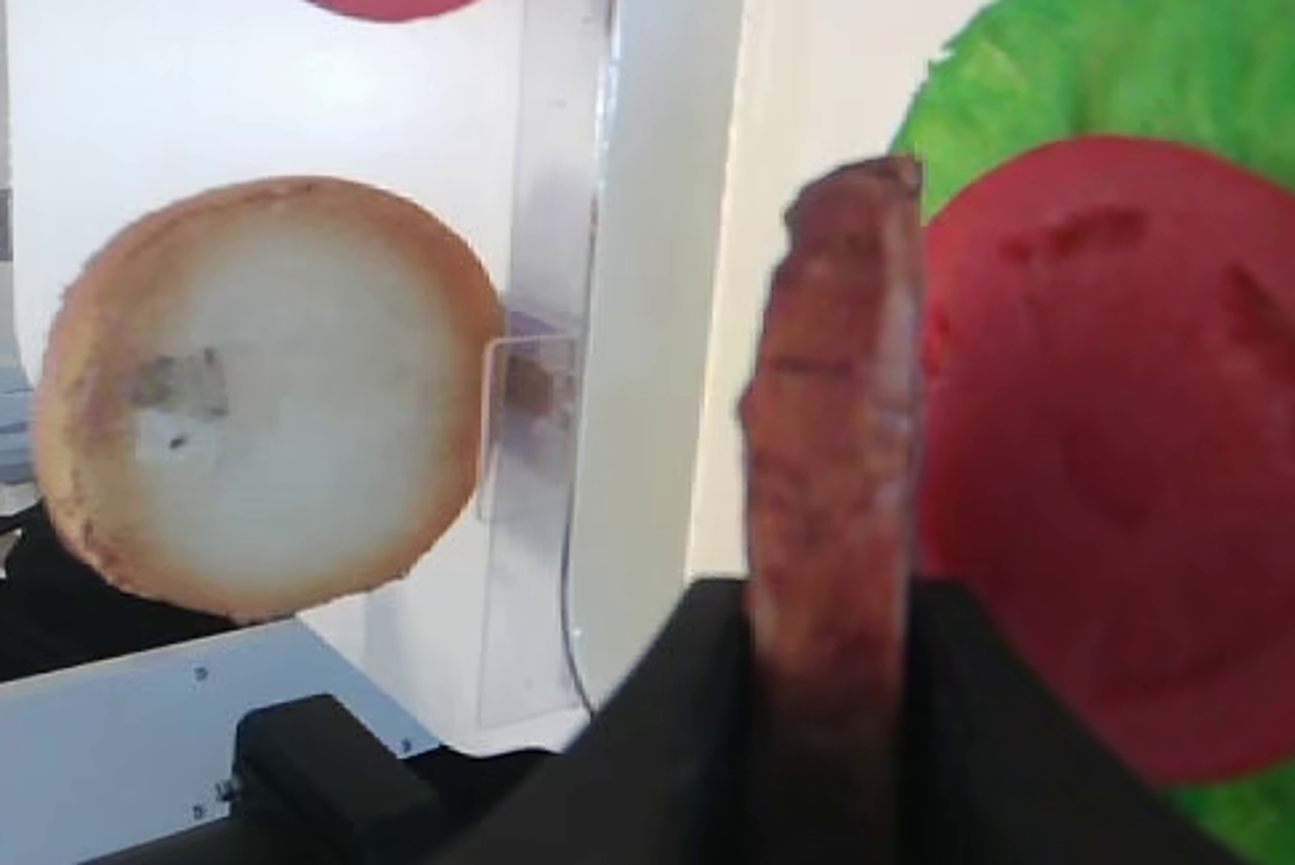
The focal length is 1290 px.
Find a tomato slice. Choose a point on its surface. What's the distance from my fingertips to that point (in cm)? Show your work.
Where the fingertips would meet: at (824, 664), depth ~ 12.2 cm
Tomato slice: at (1184, 453), depth ~ 15.4 cm
Ahead = object depth - fingertip depth = 15.4 - 12.2 = 3.2 cm
Right of the fingertips ~ 4.3 cm
Down from the fingertips ~ -1.9 cm
Straight-line distance = sqrt(ahead**2 + right**2 + down**2) = sqrt(3.2**2 + 4.3**2 + (-1.9)**2) = 5.7 cm
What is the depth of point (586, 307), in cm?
25.6
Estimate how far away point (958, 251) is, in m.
0.18
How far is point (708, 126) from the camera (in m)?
0.25
